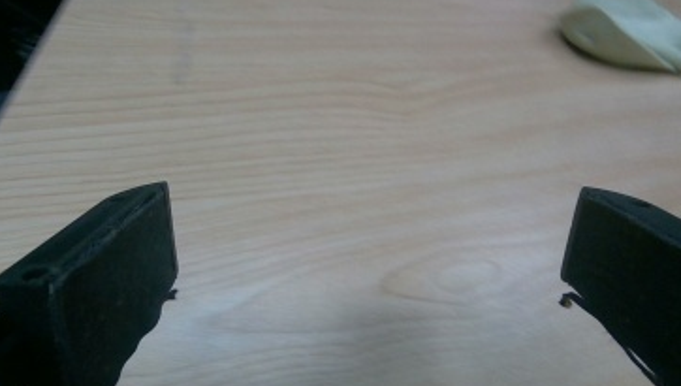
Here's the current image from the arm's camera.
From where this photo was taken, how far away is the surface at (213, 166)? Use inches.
7.0
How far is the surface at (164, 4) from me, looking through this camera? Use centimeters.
28.7
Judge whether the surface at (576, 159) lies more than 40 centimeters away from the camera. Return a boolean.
False
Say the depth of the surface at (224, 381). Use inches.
4.7
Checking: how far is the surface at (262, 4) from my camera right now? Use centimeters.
29.6
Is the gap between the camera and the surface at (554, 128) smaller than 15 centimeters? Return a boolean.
False
